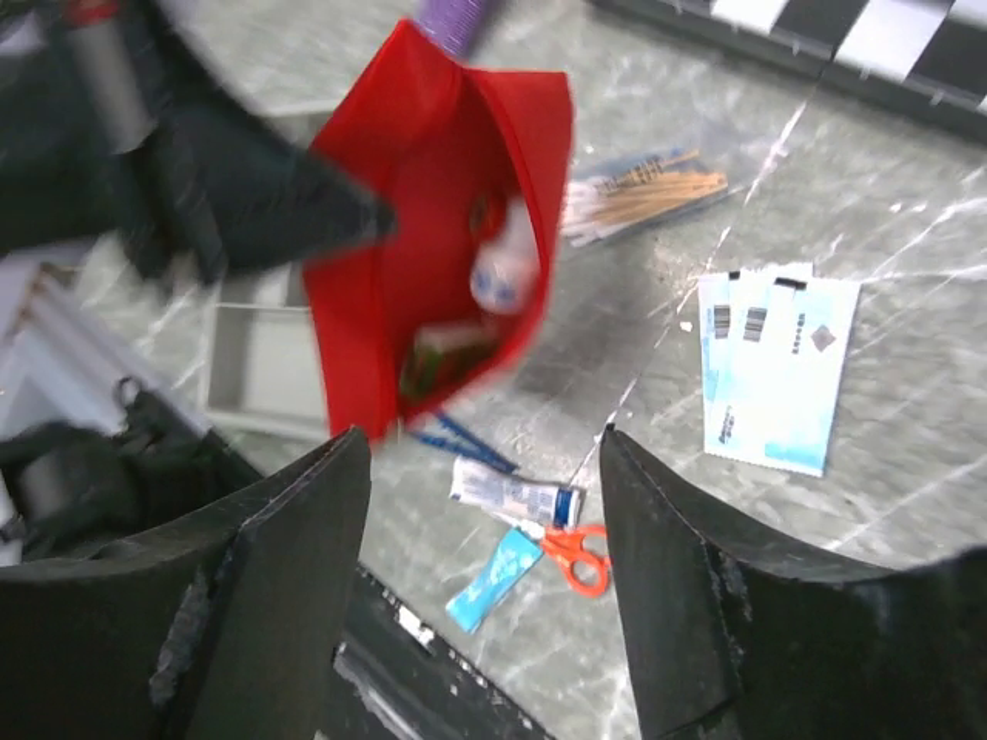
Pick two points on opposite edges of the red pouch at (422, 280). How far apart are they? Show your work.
Real span ≈ 14.0 cm
Opposite edges: (404, 420), (452, 61)
Apparent span = √((452 - 404)² + (420 - 61)²) = 362 px
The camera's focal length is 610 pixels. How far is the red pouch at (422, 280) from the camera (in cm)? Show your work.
Depth = focal length × real span / apparent span = 610 × 14.0 / 362 = 23.6 cm
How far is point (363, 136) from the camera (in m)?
0.215
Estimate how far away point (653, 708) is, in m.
0.096
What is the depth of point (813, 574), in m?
0.062
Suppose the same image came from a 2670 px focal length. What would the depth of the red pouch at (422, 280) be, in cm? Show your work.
Depth = focal length × real span / apparent span = 2670 × 14.0 / 362 = 103.3 cm
